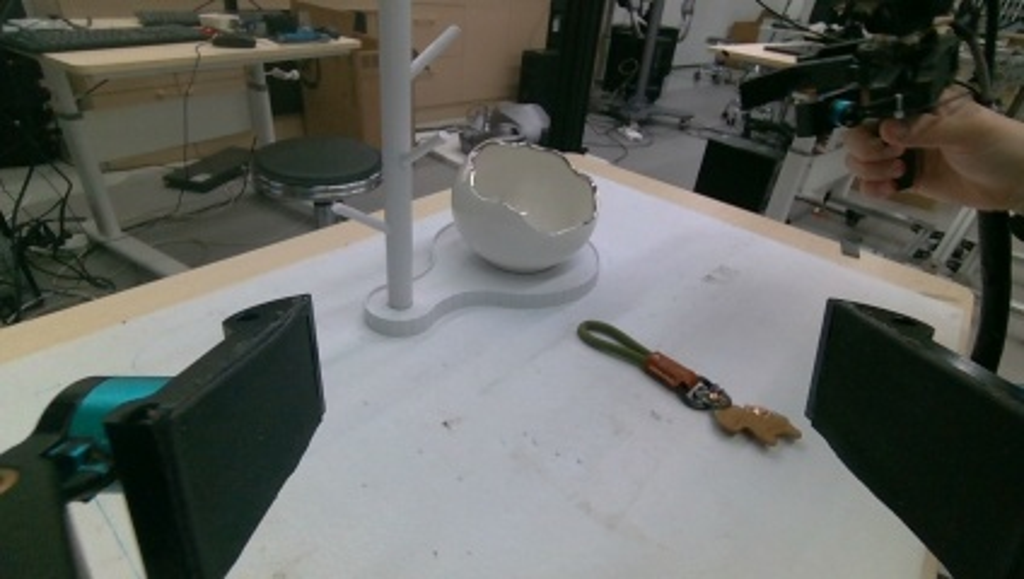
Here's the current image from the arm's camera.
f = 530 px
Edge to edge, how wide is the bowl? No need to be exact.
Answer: about 5 inches
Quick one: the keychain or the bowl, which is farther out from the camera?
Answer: the bowl
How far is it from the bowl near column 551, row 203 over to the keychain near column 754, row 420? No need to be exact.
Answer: about 11 inches
